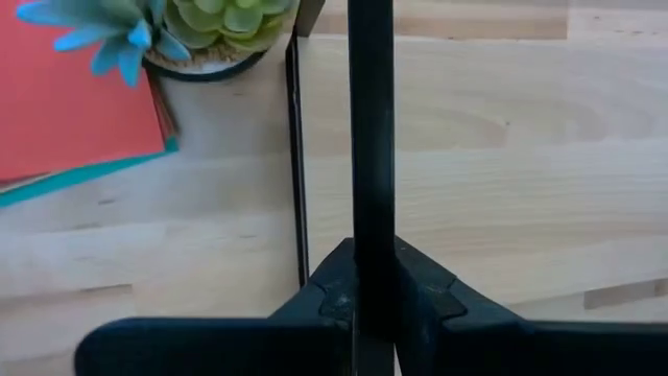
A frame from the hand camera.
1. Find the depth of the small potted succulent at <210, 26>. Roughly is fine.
16 cm from the camera.
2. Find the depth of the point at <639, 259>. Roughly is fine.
29 cm from the camera.
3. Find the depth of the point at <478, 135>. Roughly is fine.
24 cm from the camera.
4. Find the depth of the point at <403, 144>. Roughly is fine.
23 cm from the camera.
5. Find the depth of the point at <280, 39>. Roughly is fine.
24 cm from the camera.
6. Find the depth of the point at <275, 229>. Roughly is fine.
26 cm from the camera.
